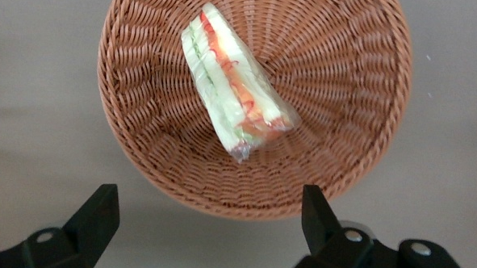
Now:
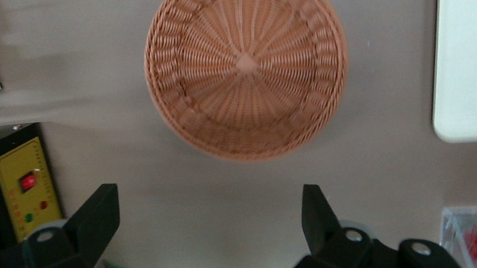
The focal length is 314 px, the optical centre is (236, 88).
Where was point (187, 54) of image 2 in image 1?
[167, 55]
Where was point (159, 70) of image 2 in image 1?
[121, 77]
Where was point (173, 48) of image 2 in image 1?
[146, 44]
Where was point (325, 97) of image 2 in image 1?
[369, 132]
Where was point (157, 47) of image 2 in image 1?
[120, 41]
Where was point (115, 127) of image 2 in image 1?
[54, 153]
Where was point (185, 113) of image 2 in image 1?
[158, 142]
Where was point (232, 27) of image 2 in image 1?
[236, 18]
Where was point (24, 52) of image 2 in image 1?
out of view
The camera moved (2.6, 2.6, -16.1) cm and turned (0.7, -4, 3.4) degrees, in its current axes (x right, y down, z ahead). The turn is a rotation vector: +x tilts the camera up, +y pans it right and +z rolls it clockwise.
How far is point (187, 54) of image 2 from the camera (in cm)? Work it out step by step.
In image 1: (167, 55)
Lens distortion: small
Corrected for the turn = (167, 55) rotated by (-0.7, 4, -3.4) degrees = (188, 63)
Shift in y = 63 - 54 = 9 px, too small to triangulate
Estimated depth: about 50.2 cm
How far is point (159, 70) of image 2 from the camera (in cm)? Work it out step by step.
In image 1: (121, 77)
Lens distortion: small
Corrected for the turn = (121, 77) rotated by (-0.7, 4, -3.4) degrees = (145, 87)
Shift in y = 87 - 70 = 17 px
Pixels from centre = 87 - 88 = -1 px
Depth = (focal length * move down - pixels from centre * move ahead) / shift = (314 * 2.6 - (-1) * (-16.1)) / 17 = (816.4 - 16.1) / 17 = 800.3 / 17 = 47.1 cm
